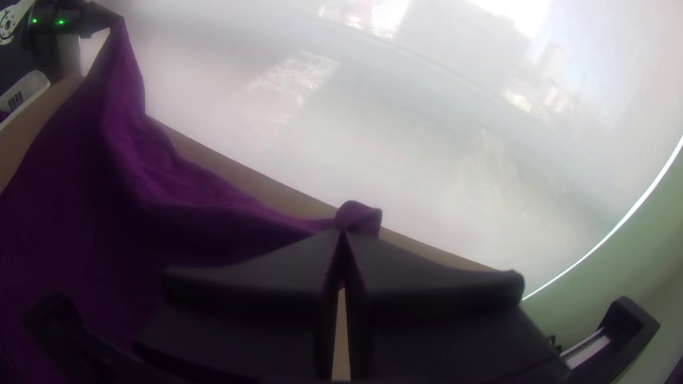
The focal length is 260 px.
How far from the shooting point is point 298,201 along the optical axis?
1.177 ft

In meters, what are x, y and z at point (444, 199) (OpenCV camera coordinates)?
(0.192, 0.017, 0.460)

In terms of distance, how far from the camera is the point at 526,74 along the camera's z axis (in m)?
0.275

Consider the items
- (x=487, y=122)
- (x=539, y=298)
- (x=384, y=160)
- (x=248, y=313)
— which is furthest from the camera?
(x=539, y=298)

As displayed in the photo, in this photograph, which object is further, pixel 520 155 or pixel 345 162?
pixel 345 162

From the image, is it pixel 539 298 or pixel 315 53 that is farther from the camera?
pixel 539 298

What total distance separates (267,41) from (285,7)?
6.8 cm

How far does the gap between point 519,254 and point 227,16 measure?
2.599ft

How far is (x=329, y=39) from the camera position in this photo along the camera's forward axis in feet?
1.105

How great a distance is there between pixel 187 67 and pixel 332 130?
0.346m

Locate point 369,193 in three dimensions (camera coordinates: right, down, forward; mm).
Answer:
(53, 3, 495)

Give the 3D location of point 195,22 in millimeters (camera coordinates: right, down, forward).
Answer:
(-288, -320, 362)

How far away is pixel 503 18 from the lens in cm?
23.8

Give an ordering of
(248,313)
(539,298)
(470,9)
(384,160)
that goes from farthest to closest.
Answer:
1. (539,298)
2. (384,160)
3. (470,9)
4. (248,313)

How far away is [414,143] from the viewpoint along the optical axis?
1.336 ft

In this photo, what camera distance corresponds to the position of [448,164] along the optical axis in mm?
413

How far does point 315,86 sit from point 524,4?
351mm

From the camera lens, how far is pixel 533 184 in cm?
38.0

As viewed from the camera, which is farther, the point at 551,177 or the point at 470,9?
the point at 551,177

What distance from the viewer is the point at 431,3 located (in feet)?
0.859

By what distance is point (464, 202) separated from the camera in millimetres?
451

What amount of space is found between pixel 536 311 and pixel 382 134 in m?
0.850

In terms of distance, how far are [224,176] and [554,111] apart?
514mm
